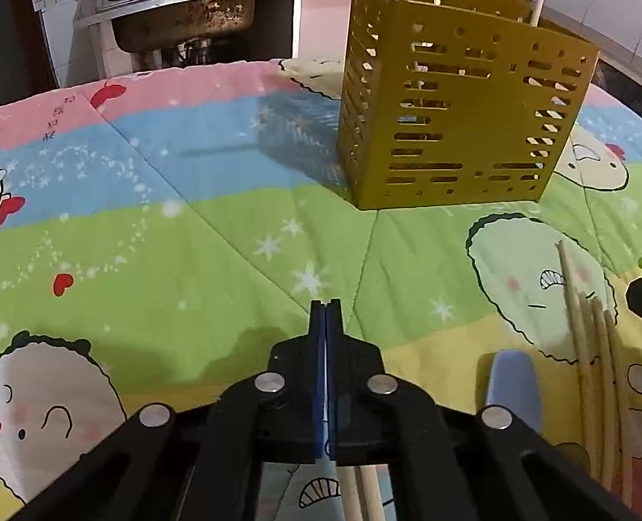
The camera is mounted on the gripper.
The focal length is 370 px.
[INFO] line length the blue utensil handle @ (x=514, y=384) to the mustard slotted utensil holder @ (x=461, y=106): 14.7 cm
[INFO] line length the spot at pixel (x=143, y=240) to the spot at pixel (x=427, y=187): 17.6 cm
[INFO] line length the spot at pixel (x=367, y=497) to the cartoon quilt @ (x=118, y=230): 19.3 cm
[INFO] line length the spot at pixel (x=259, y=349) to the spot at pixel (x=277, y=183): 11.2 cm
